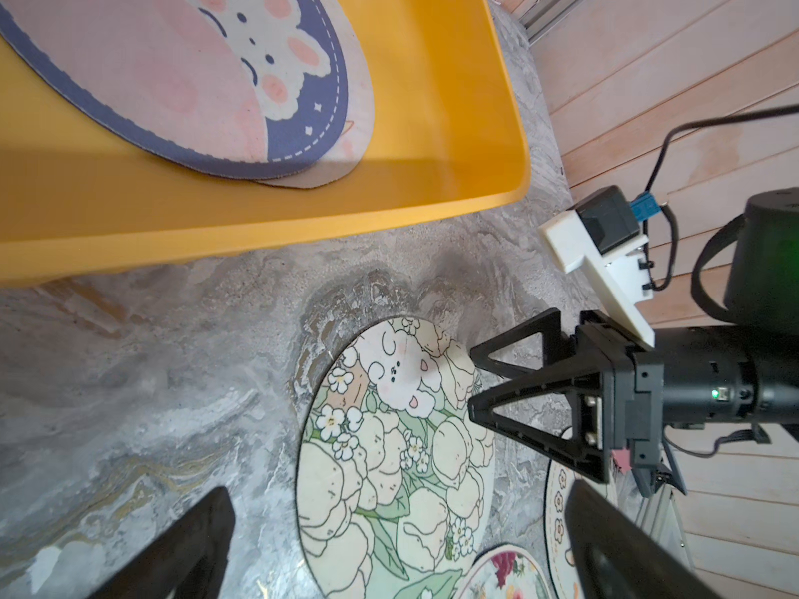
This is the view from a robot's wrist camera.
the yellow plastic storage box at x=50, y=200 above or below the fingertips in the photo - Above.
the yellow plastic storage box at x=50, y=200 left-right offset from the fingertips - Left 0.14 m.
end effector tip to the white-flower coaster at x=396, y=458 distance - 0.13 m.
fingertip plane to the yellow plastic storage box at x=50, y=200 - 0.07 m.
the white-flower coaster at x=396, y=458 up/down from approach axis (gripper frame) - Down 0.10 m.
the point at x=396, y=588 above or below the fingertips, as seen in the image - Below.
